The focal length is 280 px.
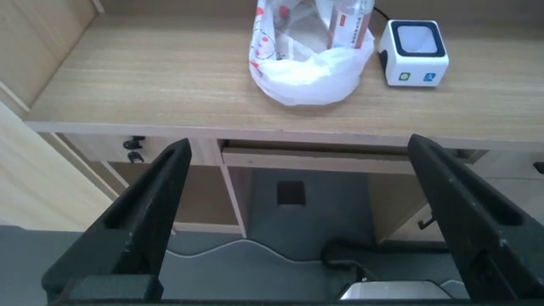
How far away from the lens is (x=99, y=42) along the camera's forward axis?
0.582 meters

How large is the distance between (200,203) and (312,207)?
17.58 inches

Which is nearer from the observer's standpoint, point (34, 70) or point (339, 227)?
point (34, 70)

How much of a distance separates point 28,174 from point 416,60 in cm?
85.5

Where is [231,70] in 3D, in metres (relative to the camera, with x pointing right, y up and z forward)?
(-0.074, 0.172, 0.539)

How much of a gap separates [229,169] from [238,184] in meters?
0.156

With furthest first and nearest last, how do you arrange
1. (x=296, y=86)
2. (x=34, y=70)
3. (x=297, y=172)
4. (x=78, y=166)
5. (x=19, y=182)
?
(x=297, y=172) > (x=19, y=182) > (x=78, y=166) > (x=34, y=70) > (x=296, y=86)

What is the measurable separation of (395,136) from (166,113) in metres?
0.382

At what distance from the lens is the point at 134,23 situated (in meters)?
0.622

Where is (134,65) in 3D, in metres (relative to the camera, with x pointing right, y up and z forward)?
(-0.263, 0.185, 0.545)

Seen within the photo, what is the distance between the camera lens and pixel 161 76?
1.724 feet

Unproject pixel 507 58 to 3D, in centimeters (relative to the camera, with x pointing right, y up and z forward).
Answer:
(48.7, 21.0, 57.2)

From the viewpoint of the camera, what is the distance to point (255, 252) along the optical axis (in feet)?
3.469

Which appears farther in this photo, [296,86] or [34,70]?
[34,70]

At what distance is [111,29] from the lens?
1.995 feet

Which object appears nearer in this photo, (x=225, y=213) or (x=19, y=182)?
(x=19, y=182)

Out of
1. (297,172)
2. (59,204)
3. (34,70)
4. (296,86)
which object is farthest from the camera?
(297,172)

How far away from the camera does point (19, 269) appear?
1026mm

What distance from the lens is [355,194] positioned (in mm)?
1191

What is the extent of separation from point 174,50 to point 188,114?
18.1 centimetres

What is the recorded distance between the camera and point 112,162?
2.131 feet

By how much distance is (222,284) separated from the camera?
3.269 ft

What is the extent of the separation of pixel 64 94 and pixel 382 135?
55.4cm
